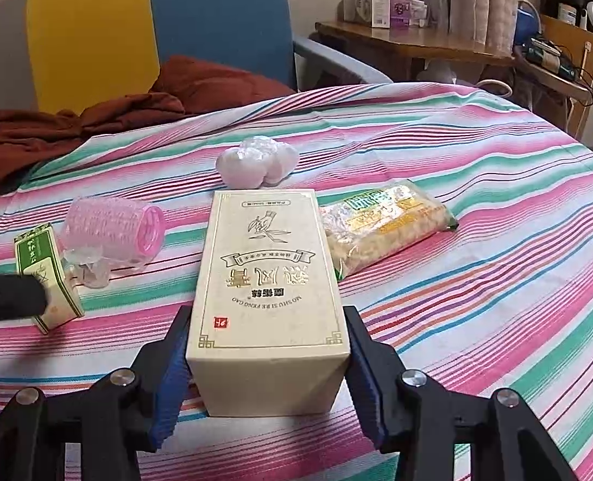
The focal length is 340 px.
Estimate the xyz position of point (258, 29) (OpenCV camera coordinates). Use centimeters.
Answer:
(-9.1, -56.8, 76.5)

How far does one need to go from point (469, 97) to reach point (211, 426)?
525 millimetres

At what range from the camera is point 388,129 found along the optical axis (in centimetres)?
33.5

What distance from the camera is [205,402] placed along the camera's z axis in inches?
4.50

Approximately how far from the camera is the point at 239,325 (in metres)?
0.10

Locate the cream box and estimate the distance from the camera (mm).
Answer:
(269, 301), 111 mm

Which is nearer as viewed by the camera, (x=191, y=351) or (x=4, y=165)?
(x=191, y=351)

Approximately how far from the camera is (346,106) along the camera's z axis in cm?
38.8

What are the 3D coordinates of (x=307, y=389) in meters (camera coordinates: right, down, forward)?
(0.004, 0.052, 0.109)

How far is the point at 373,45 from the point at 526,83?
3.190 feet

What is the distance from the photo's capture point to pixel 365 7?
2.988 feet

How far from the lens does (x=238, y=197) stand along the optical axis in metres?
0.16

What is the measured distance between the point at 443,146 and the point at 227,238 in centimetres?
27.2

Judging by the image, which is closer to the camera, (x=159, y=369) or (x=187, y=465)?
(x=159, y=369)

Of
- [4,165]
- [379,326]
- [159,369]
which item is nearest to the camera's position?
[159,369]

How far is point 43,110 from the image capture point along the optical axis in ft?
2.21

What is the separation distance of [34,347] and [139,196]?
0.493ft

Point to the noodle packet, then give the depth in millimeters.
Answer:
(389, 225), 193 millimeters

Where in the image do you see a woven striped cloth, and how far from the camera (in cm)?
(519, 236), 21.2 cm

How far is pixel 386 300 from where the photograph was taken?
6.83 inches
